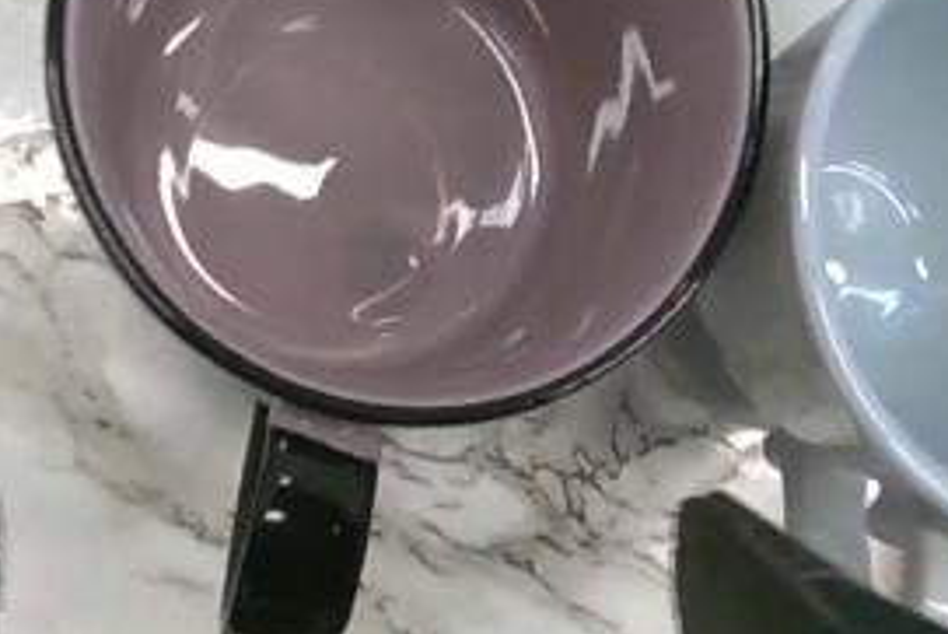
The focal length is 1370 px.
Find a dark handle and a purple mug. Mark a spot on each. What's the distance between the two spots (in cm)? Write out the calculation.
Dark handle: at (306, 495), depth ≈ 17.3 cm
Purple mug: at (407, 43), depth ≈ 24.7 cm
Gap across the image ≈ 7.5 cm
Depth gap = 24.7 - 17.3 = 7.4 cm
Straight-line distance = sqrt(gap across the image^2 + depth gap^2) = sqrt(7.5^2 + 7.4^2) = 10.5 cm
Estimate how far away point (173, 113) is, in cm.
23.7
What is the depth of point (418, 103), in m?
0.248
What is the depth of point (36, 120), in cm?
24.1
